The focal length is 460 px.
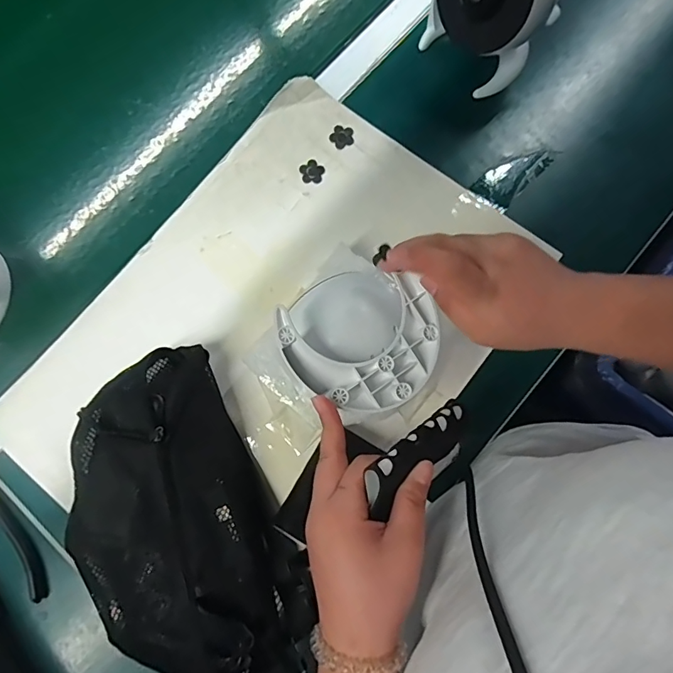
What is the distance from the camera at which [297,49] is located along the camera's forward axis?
0.53m

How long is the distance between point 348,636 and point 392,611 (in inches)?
1.12

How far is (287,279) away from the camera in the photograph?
0.47 m

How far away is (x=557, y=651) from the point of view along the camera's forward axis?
0.591 feet

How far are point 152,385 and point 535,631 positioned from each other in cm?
33.8

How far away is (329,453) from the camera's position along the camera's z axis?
0.29 meters

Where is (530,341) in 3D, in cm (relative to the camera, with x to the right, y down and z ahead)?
(12.5, 0.3, 29.8)

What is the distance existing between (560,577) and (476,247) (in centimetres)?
18.1

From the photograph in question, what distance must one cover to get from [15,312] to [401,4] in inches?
21.96

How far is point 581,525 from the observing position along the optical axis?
0.21m

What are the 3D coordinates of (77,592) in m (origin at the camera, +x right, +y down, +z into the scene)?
(-0.240, 0.237, 0.427)

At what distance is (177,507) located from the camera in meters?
0.38

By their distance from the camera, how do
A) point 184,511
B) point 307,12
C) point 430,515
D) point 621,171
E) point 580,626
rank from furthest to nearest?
point 307,12 > point 621,171 > point 184,511 > point 430,515 > point 580,626

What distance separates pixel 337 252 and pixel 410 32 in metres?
0.29

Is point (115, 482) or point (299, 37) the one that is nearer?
point (115, 482)

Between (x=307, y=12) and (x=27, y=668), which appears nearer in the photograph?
(x=27, y=668)

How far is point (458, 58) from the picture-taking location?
0.52 meters

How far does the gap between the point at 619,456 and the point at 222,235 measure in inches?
15.70

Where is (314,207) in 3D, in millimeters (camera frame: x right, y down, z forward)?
(-23, -137, 489)

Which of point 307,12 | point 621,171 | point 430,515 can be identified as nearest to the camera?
point 430,515

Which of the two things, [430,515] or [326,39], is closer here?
[430,515]

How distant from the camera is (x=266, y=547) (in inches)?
16.46

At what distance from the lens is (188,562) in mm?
372
